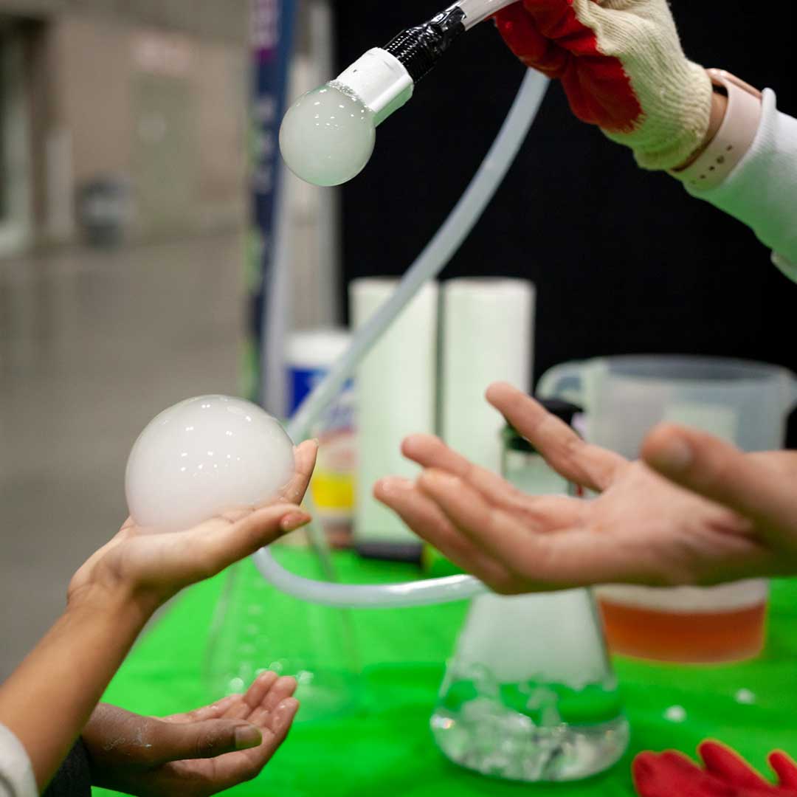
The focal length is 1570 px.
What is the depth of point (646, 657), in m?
1.515
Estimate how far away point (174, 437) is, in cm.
96.4
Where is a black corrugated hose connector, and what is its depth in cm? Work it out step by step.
Position in the image: (427, 41)
Edges: (401, 62), (464, 12)
Apparent span = √((464 - 401)² + (62 - 12)²) = 80 px
Real span ≈ 5.1 cm
Depth = focal length × real span / apparent span = 1570 × 5.1 / 80 = 100.1 cm
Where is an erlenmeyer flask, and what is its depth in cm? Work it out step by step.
Position in the image: (530, 669)
Edges: (530, 781), (552, 401)
Apparent span = √((552 - 530)² + (781 - 401)²) = 381 px
Real span ≈ 30.2 cm
Depth = focal length × real span / apparent span = 1570 × 30.2 / 381 = 124.4 cm
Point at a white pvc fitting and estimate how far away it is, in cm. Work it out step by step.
Position in the image: (378, 82)
Edges: (352, 63), (406, 102)
Apparent span = √((406 - 352)² + (102 - 63)²) = 67 px
Real span ≈ 4.0 cm
Depth = focal length × real span / apparent span = 1570 × 4.0 / 67 = 93.7 cm
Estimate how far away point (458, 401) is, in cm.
174.0
